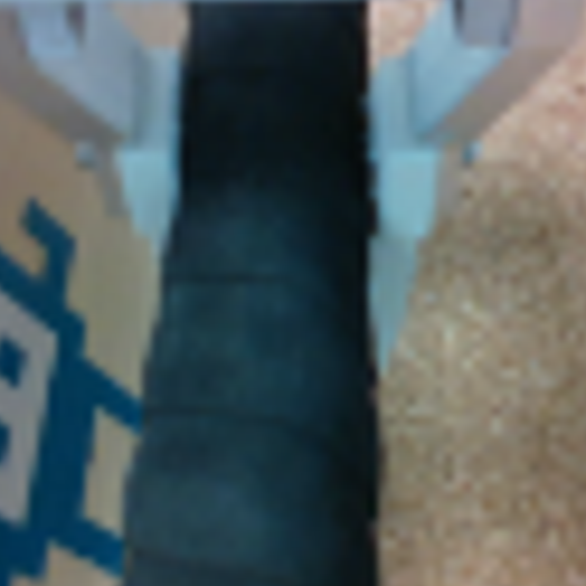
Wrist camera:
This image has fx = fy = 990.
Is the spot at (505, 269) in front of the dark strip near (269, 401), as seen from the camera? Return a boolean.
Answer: false
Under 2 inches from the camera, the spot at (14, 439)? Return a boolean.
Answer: false
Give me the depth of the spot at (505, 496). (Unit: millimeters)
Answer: Maybe 253 millimeters.
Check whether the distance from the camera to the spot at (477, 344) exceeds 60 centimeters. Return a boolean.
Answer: false
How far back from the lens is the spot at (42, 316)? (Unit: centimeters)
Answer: 15.6 centimeters or so.
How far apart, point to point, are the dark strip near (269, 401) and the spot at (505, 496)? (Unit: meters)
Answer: Roughly 0.145 meters in a straight line.
